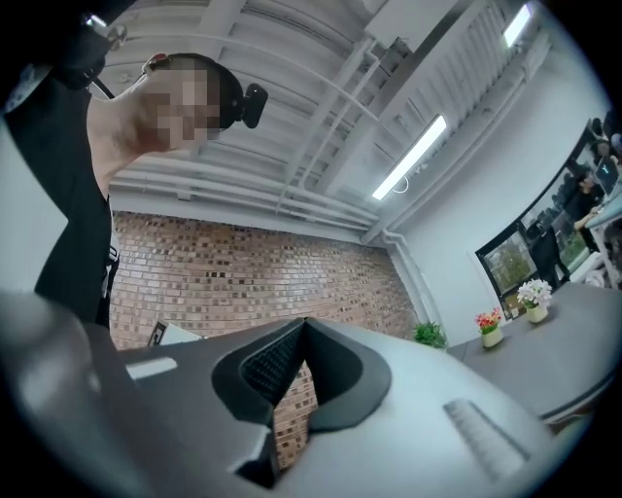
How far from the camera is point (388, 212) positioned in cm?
250.5

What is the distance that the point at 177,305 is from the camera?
3.051 feet

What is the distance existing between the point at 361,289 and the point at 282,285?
4.021ft

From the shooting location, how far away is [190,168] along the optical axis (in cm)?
115.0

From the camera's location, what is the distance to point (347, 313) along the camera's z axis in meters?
1.727

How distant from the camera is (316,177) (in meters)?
2.140

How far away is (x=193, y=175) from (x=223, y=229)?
32.53 inches

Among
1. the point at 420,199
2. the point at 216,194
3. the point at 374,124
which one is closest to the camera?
the point at 374,124

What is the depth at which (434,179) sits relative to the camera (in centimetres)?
179.0

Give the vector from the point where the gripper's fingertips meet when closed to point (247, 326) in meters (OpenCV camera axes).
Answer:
(-0.542, 0.651, 1.036)

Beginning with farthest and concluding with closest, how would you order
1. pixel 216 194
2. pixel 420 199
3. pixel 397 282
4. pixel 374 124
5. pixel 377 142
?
pixel 397 282 → pixel 420 199 → pixel 377 142 → pixel 216 194 → pixel 374 124

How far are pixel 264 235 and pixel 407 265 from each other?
2.662 meters

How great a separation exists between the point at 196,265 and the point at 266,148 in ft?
5.126

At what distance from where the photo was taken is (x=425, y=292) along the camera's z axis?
2.211 m

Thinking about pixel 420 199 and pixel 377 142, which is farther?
pixel 420 199

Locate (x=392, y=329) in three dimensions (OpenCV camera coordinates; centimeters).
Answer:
(127.2, 128.0, 191.6)

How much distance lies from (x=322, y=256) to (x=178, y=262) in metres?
1.741

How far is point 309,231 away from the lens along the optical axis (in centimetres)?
230.3

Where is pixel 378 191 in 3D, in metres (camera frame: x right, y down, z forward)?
(0.891, -0.716, 1.735)

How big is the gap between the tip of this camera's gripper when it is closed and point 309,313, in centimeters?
155.0

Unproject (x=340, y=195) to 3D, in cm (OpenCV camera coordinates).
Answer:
(55.5, -90.6, 253.0)

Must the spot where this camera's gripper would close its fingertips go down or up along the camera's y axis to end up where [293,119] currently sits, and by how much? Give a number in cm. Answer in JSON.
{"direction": "up", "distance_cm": 152.3}

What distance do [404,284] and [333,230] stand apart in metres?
1.957

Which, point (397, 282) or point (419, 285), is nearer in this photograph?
point (419, 285)

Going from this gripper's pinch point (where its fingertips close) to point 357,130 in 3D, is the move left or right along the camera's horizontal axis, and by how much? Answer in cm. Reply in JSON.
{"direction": "right", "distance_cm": 59.6}

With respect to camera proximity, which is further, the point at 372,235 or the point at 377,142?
the point at 372,235

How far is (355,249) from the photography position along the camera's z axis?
8.622 feet
